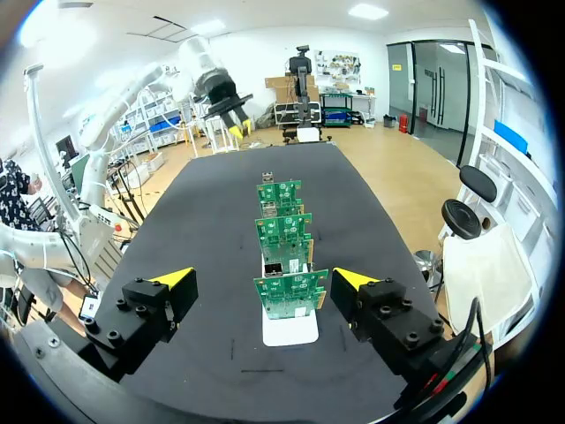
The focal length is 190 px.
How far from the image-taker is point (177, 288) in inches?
2.95

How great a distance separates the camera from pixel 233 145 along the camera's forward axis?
103.13 inches

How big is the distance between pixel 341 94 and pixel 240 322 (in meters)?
4.098

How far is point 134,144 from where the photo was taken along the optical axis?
12.080 feet

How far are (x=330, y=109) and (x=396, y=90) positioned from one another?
75.38 inches

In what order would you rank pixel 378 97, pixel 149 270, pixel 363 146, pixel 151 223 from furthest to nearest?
pixel 378 97
pixel 363 146
pixel 151 223
pixel 149 270

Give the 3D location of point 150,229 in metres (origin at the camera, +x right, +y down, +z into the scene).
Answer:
(-0.344, 0.066, 0.451)

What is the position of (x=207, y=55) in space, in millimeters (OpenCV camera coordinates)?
(-163, -392, 344)

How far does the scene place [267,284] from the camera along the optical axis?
154 mm

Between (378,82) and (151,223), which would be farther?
(378,82)

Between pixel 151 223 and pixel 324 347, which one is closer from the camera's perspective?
pixel 324 347

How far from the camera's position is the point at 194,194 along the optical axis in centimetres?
56.5

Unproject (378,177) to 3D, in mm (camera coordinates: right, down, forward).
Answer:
(1231, -335, 1871)

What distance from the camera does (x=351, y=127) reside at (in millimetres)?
3422

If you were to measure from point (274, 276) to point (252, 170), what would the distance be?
531mm

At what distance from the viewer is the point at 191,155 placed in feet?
10.311

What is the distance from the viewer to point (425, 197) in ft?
4.855

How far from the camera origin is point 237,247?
37.3cm

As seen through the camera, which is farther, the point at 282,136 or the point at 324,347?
the point at 282,136

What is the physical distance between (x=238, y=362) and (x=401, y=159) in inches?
114.27

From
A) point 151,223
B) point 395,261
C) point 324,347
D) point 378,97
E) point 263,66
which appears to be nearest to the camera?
point 324,347

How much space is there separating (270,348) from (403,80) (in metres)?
4.865

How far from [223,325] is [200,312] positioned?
0.049 metres
